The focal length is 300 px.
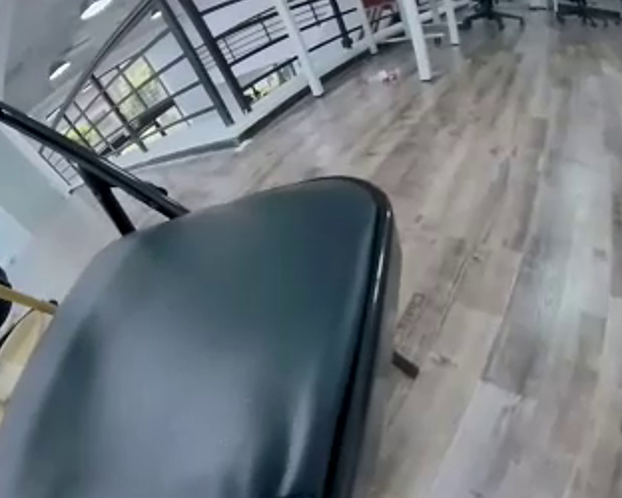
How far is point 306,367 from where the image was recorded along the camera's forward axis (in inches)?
4.96

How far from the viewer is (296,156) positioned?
54.69 inches

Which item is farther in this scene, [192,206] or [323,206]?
[192,206]

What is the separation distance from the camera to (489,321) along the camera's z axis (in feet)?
1.711

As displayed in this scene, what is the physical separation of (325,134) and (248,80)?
922 millimetres

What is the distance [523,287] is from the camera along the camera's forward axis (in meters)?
0.552

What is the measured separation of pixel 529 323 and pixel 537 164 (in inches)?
23.50

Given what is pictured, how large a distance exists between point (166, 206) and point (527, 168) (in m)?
0.964

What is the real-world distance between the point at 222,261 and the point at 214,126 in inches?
85.06

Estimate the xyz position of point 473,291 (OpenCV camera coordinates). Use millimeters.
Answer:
(335, 72, 584)

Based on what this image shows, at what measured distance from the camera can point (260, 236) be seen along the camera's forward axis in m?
0.202

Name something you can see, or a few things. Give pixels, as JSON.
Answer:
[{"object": "seat", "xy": [190, 357]}]

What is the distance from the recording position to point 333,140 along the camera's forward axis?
138.2 centimetres

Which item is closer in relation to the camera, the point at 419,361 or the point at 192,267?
the point at 192,267

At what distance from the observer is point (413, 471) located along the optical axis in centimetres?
36.7

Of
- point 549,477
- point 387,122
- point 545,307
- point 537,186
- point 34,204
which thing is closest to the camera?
point 549,477

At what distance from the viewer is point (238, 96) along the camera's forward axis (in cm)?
189.5

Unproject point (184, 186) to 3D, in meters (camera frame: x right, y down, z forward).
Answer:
(-0.714, -0.388, 1.721)
